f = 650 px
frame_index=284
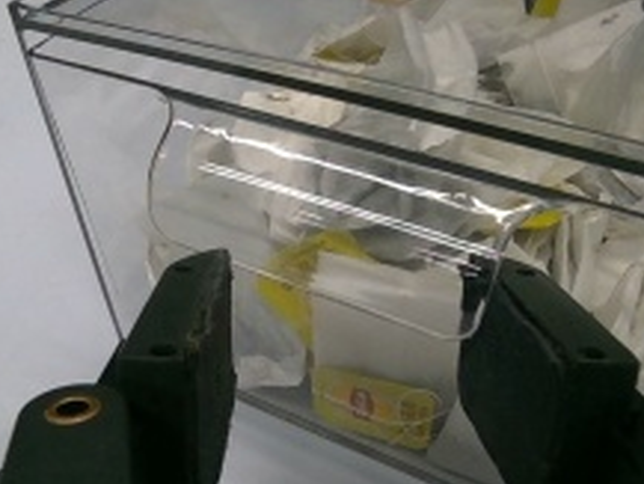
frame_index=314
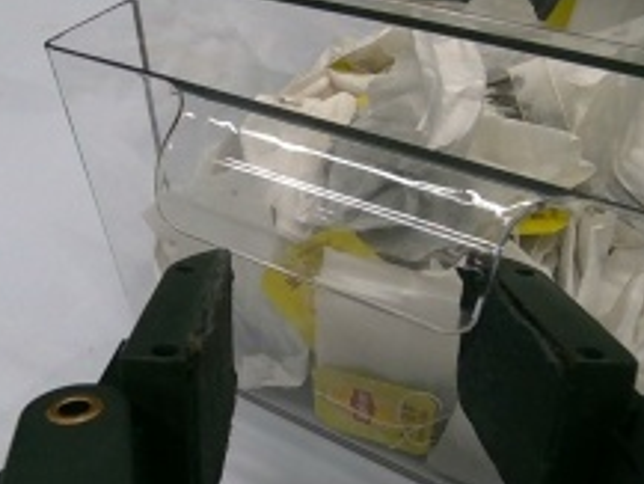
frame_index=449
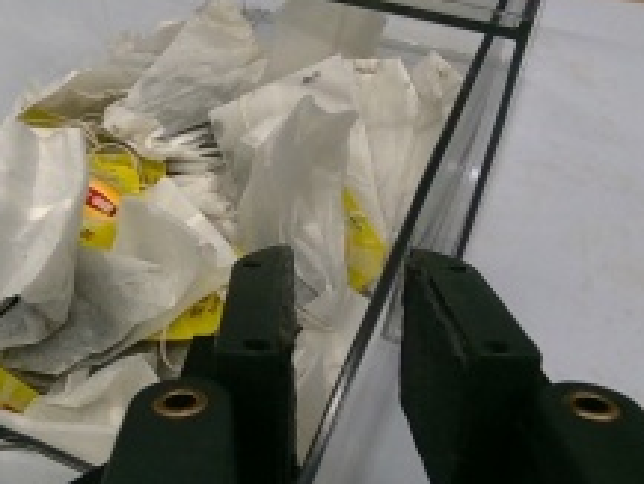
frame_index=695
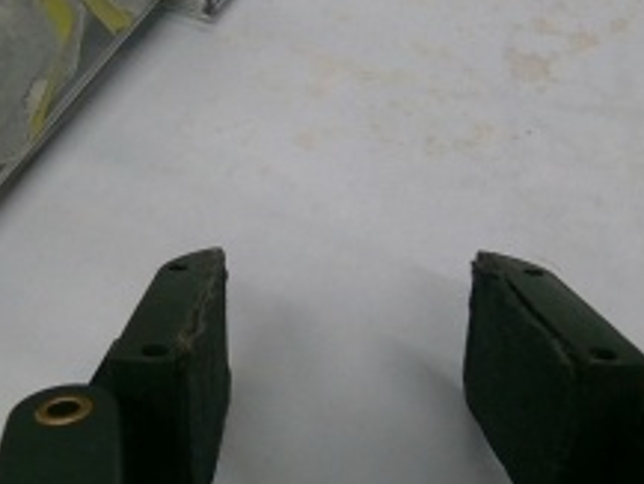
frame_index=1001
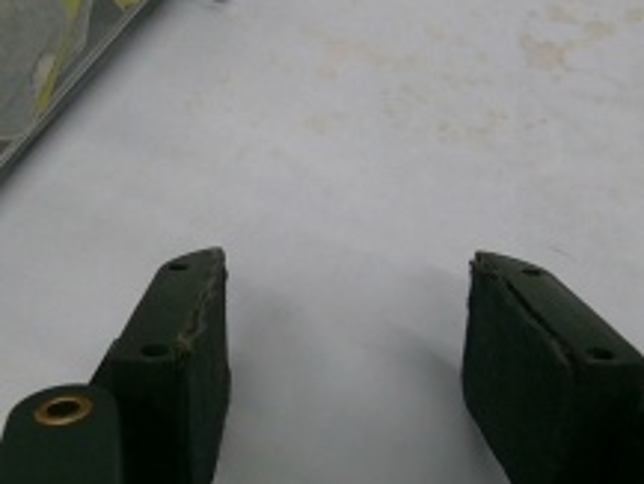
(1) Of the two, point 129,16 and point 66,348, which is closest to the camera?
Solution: Point 66,348
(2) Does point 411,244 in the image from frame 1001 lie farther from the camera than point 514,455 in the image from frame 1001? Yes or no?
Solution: Yes
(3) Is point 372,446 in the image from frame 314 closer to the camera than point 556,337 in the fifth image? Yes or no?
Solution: No
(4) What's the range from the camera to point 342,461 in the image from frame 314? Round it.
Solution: Approx. 7 in
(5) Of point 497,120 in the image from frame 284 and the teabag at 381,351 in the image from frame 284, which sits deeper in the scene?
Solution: The teabag at 381,351 in the image from frame 284
